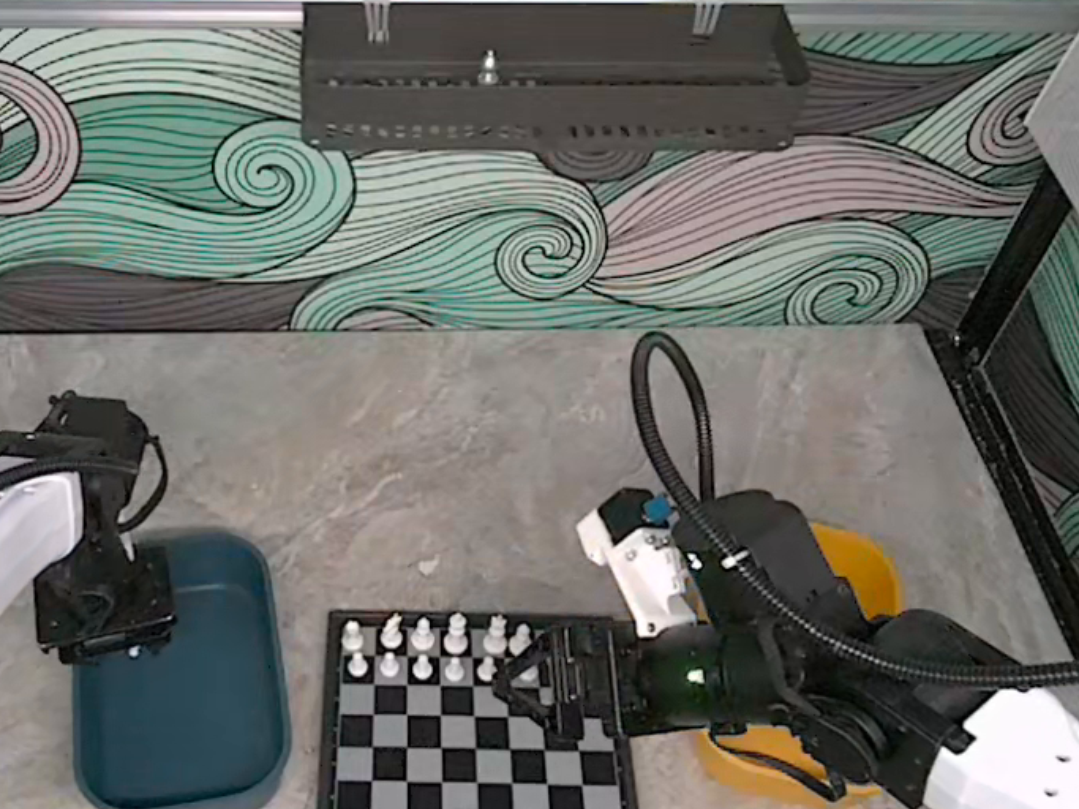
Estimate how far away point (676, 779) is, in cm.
92.8
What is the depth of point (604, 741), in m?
0.925
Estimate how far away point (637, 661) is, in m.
0.676
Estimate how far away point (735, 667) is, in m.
0.626
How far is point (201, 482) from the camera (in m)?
1.123
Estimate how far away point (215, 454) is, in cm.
115.4
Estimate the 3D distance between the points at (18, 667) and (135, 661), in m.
0.102
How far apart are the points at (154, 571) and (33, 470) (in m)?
0.231
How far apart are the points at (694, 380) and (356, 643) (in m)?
0.385
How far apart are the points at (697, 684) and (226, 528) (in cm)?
55.4
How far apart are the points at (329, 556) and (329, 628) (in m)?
0.094
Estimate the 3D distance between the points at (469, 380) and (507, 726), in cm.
41.0
